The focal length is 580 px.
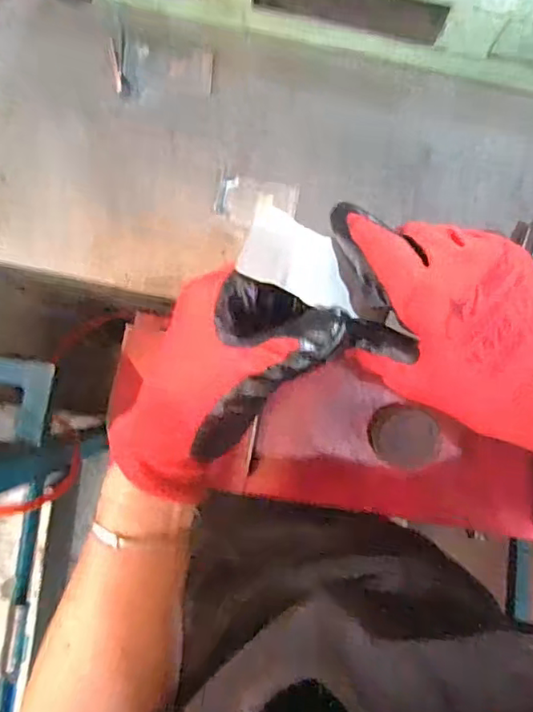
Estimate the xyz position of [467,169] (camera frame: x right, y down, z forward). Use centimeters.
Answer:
(16.4, -15.1, 45.6)

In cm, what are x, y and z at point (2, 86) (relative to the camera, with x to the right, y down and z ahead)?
(-20.3, -21.1, 47.1)

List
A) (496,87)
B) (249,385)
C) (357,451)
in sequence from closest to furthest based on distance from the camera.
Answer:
(249,385) → (496,87) → (357,451)

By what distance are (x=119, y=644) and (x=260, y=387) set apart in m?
0.166

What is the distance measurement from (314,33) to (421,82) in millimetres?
91

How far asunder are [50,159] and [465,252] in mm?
350

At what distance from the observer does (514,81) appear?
44.2cm

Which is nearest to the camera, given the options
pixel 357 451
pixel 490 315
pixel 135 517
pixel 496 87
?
pixel 490 315

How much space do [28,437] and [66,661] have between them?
428mm

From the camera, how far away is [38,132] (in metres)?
0.467

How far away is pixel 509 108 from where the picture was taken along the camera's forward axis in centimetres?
45.2

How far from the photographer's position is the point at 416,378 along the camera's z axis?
26.5 cm

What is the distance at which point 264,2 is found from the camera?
0.440 metres

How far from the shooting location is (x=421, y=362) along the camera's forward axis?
0.258 m

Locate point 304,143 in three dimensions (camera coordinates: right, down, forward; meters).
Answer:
(0.032, -0.171, 0.462)

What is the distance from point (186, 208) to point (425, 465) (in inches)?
12.74

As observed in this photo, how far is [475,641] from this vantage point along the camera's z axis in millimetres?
265

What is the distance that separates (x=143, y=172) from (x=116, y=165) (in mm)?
21

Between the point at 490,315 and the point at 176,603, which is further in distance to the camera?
the point at 176,603

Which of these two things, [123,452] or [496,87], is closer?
[123,452]

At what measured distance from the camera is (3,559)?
0.690m

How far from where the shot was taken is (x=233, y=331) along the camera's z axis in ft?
0.967

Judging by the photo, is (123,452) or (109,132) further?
(109,132)
